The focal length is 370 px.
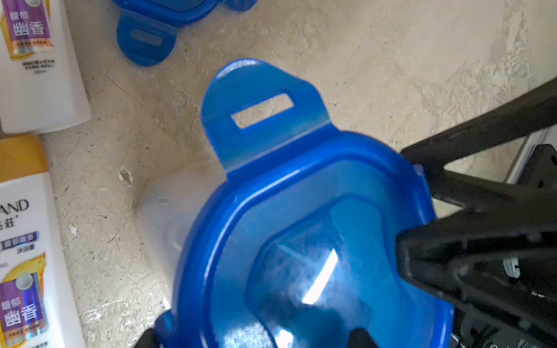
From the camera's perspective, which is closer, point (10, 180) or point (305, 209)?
point (305, 209)

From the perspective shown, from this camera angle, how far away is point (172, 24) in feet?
0.714

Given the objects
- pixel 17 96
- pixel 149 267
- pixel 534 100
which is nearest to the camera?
pixel 534 100

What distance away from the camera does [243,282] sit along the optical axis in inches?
3.67

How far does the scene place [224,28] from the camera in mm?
240

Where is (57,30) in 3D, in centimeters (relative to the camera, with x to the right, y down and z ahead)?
(-11.0, -6.7, 17.5)

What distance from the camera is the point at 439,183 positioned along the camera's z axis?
0.141m

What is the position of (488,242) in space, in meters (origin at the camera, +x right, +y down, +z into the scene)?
(0.050, 0.015, 0.096)

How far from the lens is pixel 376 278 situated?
0.115m

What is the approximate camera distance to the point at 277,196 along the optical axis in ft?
0.315

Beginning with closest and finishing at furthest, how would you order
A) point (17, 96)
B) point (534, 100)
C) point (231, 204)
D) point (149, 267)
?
point (231, 204) → point (534, 100) → point (17, 96) → point (149, 267)

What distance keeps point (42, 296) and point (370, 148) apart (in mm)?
163

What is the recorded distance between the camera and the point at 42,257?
0.174m

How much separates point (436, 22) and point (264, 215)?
30.5cm

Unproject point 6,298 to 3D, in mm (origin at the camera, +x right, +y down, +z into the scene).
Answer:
(-123, 52, 167)

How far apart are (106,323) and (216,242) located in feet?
0.525

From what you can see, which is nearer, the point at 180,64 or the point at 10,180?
the point at 10,180

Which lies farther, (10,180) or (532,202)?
(10,180)

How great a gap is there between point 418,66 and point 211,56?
0.182m

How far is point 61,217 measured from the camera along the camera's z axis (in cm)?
19.8

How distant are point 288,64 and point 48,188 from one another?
6.53 inches

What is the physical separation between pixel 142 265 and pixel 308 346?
0.145 metres

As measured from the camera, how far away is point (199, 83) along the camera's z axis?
0.763ft
